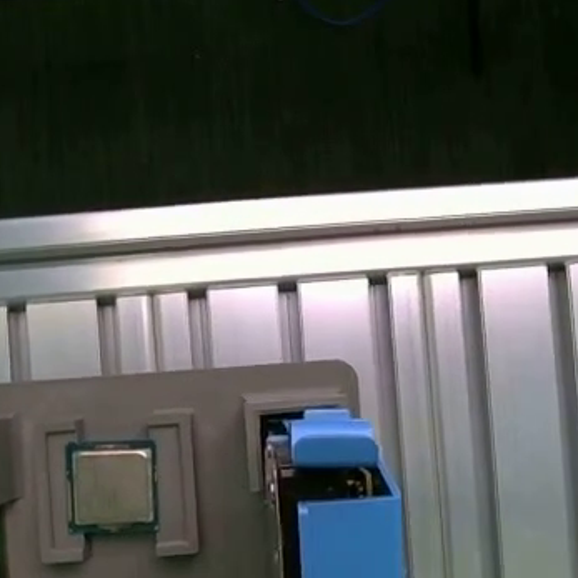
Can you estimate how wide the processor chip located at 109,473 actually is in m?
Approx. 0.035 m.

